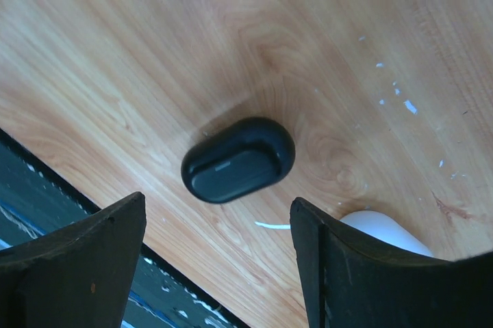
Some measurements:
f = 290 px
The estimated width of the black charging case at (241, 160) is 3.6 centimeters.
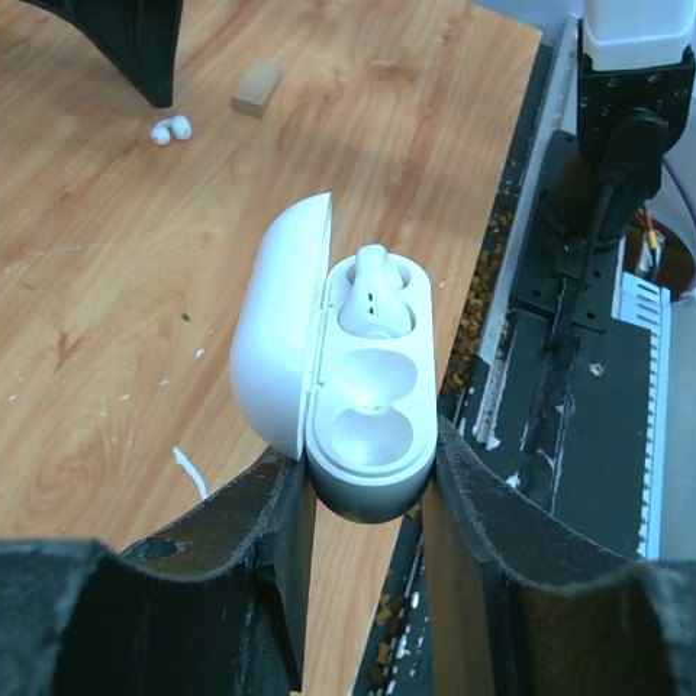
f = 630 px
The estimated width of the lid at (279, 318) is 1.3 centimeters.
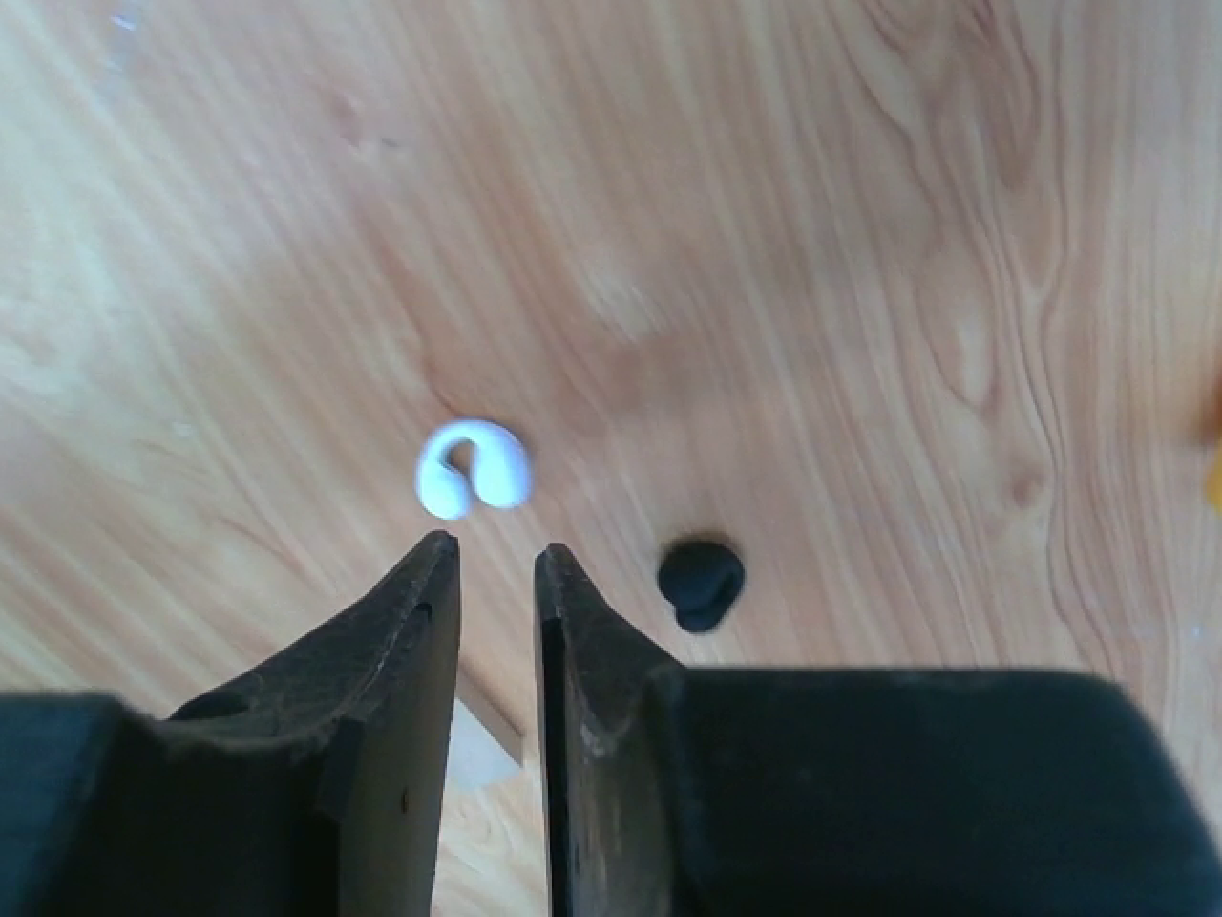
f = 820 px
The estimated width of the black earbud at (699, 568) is 2.2 centimeters.
